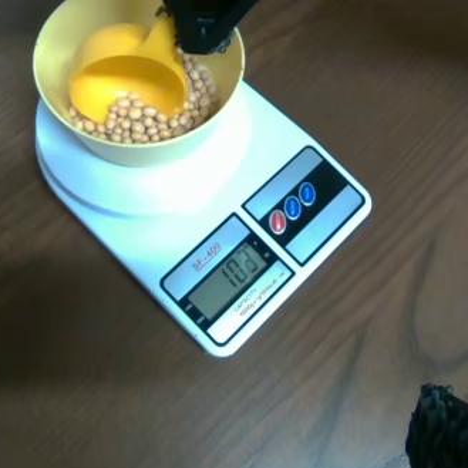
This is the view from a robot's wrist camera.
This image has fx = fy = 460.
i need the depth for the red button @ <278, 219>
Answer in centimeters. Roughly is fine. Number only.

30

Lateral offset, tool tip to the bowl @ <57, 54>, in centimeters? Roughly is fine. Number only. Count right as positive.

-8

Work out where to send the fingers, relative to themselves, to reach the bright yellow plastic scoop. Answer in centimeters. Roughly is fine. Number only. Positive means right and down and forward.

-4, -6, 19

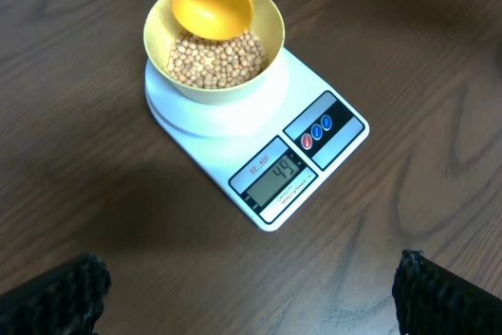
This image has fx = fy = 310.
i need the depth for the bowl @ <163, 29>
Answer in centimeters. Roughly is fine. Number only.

28

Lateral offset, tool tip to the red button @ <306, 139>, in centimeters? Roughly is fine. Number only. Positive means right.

5

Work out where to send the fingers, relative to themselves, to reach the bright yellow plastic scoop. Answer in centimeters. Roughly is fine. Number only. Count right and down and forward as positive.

-3, -7, 22

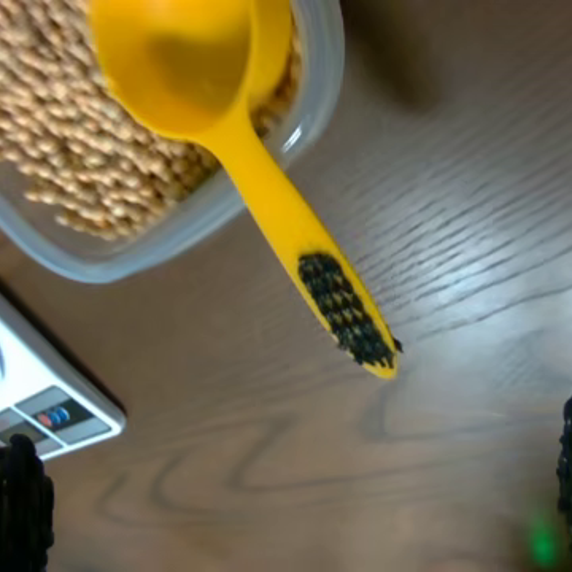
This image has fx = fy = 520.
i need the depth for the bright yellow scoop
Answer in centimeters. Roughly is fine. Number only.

17

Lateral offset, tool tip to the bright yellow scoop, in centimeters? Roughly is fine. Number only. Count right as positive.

-3

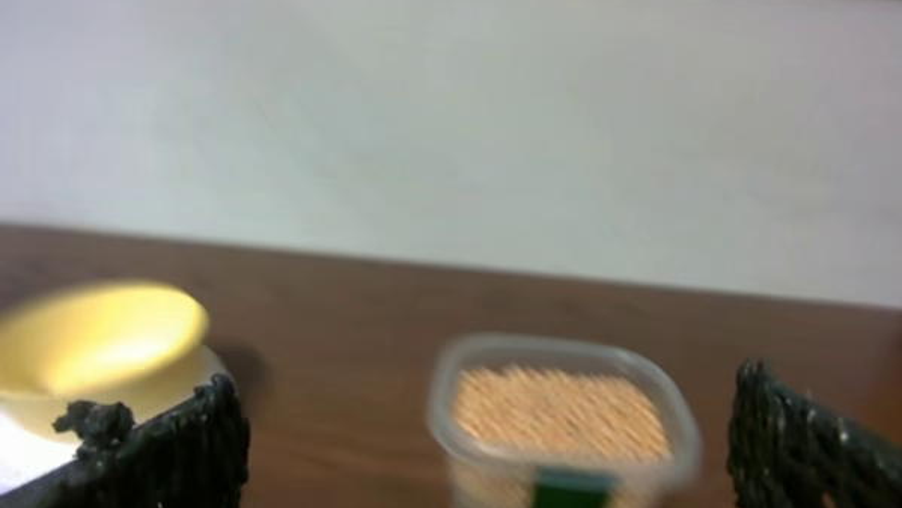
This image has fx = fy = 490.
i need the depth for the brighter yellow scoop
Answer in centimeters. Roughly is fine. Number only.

35

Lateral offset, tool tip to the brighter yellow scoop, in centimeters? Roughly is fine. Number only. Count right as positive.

-27

